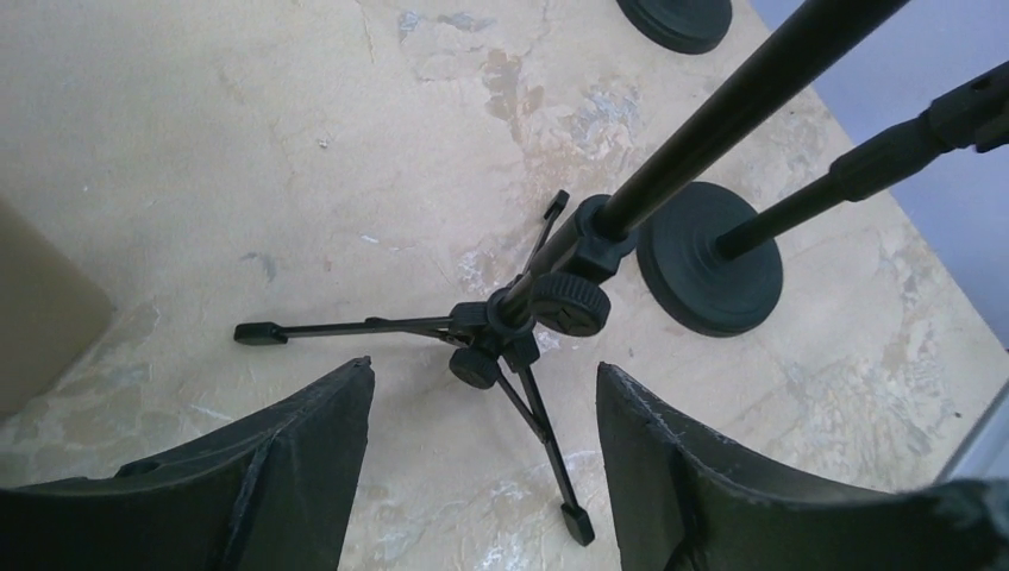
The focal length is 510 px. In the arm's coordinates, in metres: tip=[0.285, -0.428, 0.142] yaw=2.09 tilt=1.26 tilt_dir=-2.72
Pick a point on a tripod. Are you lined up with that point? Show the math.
Tripod: at (555, 297)
Going straight down, the gripper lands at: (421, 430)
Offset right in the picture ≈ 0.012 m
Offset up in the picture ≈ 0.014 m
Picture right, in the arm's axes = (cos(yaw), sin(yaw)) = (cos(2.09), sin(2.09)) = (-0.496, 0.868)
Picture up, in the arm's axes = (-sin(yaw), cos(yaw)) = (-0.868, -0.496)
Move = offset right × picture right + offset up × picture up = 0.012 × (-0.496, 0.868) + 0.014 × (-0.868, -0.496) = (-0.018, 0.003) m
New position = tip + move = (0.285, -0.428) + (-0.018, 0.003) = (0.267, -0.425) m
Length of the move = √((-0.018)² + 0.003²) = 0.018 m
Lined up (within 0.02 m)? 0.018 < 0.02, so yes
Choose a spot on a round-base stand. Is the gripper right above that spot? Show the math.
Round-base stand: at (716, 292)
Going straight down, the gripper lands at: (421, 430)
Offset right in the picture ≈ 0.180 m
Offset up in the picture ≈ 0.091 m
Picture right, in the arm's axes = (cos(yaw), sin(yaw)) = (cos(2.09), sin(2.09)) = (-0.496, 0.868)
Picture up, in the arm's axes = (-sin(yaw), cos(yaw)) = (-0.868, -0.496)
Move = offset right × picture right + offset up × picture up = 0.180 × (-0.496, 0.868) + 0.091 × (-0.868, -0.496) = (-0.168, 0.111) m
New position = tip + move = (0.285, -0.428) + (-0.168, 0.111) = (0.117, -0.317) m
Length of the move = √((-0.168)² + 0.111²) = 0.201 m
Lined up (within 0.02 m)? 0.201 ≥ 0.02, so no
